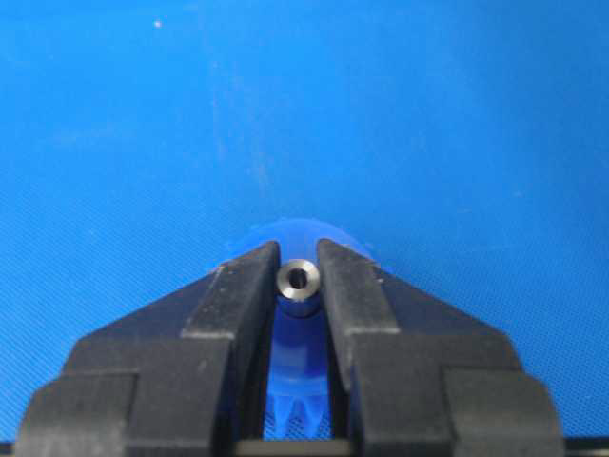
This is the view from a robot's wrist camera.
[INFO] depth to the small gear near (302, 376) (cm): 15.9
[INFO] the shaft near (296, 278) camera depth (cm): 14.5
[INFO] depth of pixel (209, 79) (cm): 26.1
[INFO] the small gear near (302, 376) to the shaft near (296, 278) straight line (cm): 2.9
